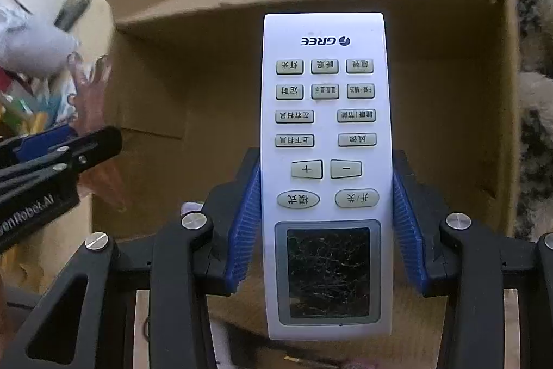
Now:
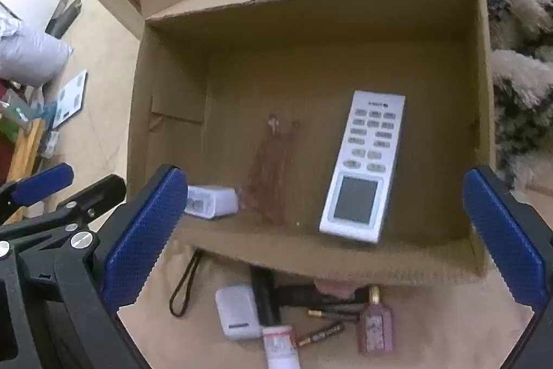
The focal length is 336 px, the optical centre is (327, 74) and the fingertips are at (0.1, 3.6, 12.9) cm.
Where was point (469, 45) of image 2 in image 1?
[489, 66]
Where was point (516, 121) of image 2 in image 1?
[540, 160]
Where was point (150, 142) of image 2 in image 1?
[121, 160]
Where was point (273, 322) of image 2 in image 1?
[246, 363]
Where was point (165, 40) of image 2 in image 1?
[138, 46]
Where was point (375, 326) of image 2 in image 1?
out of view
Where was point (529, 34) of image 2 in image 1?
out of view
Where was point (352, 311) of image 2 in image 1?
[333, 360]
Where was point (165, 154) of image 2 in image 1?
[137, 173]
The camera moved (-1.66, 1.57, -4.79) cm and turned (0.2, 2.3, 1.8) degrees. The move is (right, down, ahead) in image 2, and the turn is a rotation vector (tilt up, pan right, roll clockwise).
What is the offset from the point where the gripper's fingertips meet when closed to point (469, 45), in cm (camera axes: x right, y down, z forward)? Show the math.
Match in image 1: (489, 66)
Lens distortion: noticeable, but triangulation still works here
Without the rotation = (489, 66) rotated by (-0.2, -2.3, -1.8) degrees = (472, 63)
Parallax in y = 63 - 45 = 18 px
Pixels from centre = 63 - 74 = -11 px
Depth = (focal length * move down - pixels from centre * move ahead) / parallax = (336 * 1.57 - (-11) * (-4.79)) / 18 = (527.52 - 52.69) / 18 = 474.83 / 18 = 26.4 cm
Right of the camera ~ 11.9 cm
Down from the camera ~ -2.4 cm
From the fingertips = (right, down, depth) - fingertips = (11.9, -2.4, 26.4) - (0.1, 3.6, 12.9) = (11.8, -6.0, 13.5) cm
Between the fingers? no
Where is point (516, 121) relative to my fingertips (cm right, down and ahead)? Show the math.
Match in image 1: (540, 160)
Lens distortion: too large to triangulate
Estimated depth ~ 24.6 cm
Right of the camera ~ 15.7 cm
Down from the camera ~ 3.9 cm
From the fingertips = (right, down, depth) - fingertips = (15.7, 3.9, 24.6) - (0.1, 3.6, 12.9) = (15.6, 0.3, 11.7) cm
Between the fingers? no
